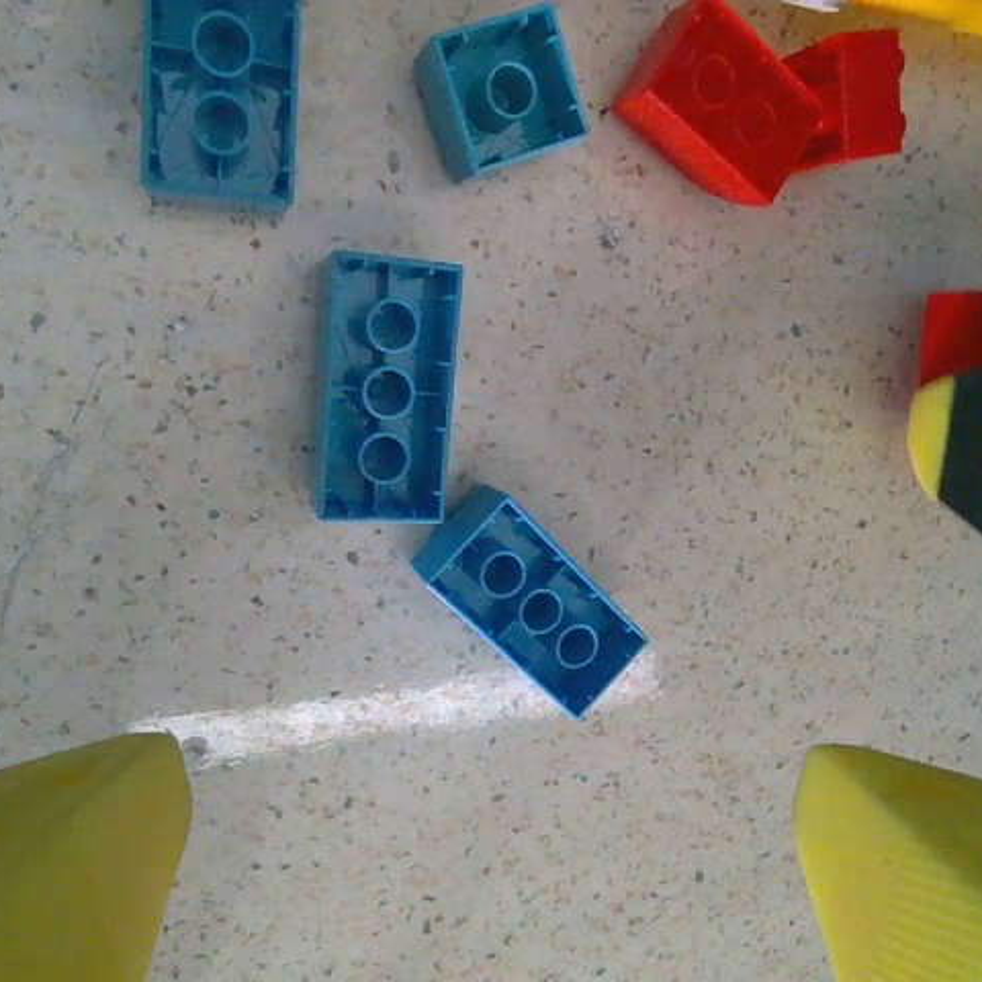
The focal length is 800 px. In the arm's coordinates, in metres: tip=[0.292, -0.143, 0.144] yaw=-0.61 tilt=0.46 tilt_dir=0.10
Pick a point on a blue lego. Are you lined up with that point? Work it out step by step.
Blue lego: pixel (494, 567)
Spot straight below the gripper: (318, 536)
Gap right in the image ≈ 0.045 m
Gap up in the image ≈ -0.008 m
Image right, in the arm's axes = (cos(yaw), sin(yaw)) = (cos(-0.61), sin(-0.61)) = (0.820, -0.573)
Image up, in the arm's axes = (-sin(yaw), cos(yaw)) = (0.573, 0.820)
Move = gap right × image right + gap up × image up = 0.045 × (0.820, -0.573) + (-0.008) × (0.573, 0.820) = (0.032, -0.032) m
Target = tip + move = (0.292, -0.143) + (0.032, -0.032) = (0.324, -0.175) m
Length of the move = √(0.032² + (-0.032)²) = 0.045 m
Lined up (within 0.02 m)? 0.045 ≥ 0.02, so no
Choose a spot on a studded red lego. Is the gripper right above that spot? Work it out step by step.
Studded red lego: pixel (976, 332)
Spot straight below the gripper: (318, 536)
Gap right in the image ≈ 0.195 m
Gap up in the image ≈ 0.055 m
Image right, in the arm's axes = (cos(yaw), sin(yaw)) = (cos(-0.61), sin(-0.61)) = (0.820, -0.573)
Image up, in the arm's axes = (-sin(yaw), cos(yaw)) = (0.573, 0.820)
Move = gap right × image right + gap up × image up = 0.195 × (0.820, -0.573) + 0.055 × (0.573, 0.820) = (0.191, -0.067) m
Target = tip + move = (0.292, -0.143) + (0.191, -0.067) = (0.483, -0.210) m
Length of the move = √(0.191² + (-0.067)²) = 0.202 m
Lined up (within 0.02 m)? 0.202 ≥ 0.02, so no
